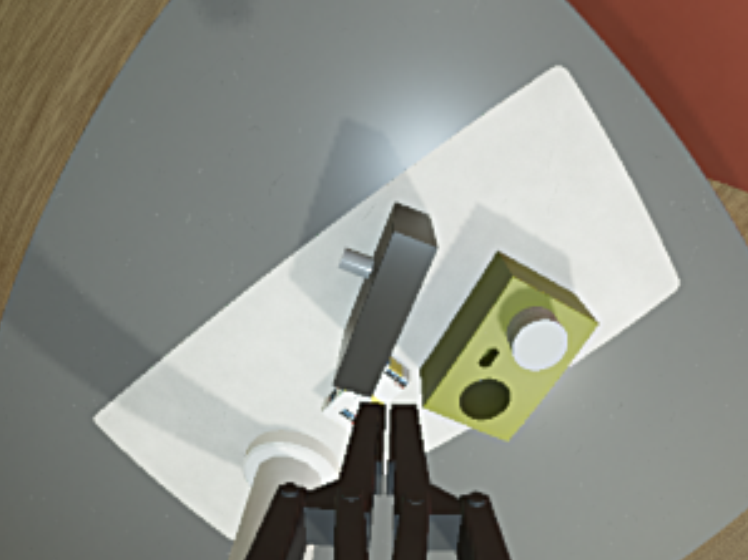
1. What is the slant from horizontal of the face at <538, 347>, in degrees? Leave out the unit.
0
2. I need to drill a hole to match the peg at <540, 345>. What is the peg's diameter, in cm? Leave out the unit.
3.6
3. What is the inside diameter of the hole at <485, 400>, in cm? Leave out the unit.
3.8
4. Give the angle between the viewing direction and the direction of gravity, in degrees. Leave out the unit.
23
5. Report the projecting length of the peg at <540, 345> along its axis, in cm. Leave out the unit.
2.0
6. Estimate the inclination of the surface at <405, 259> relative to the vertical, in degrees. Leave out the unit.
90
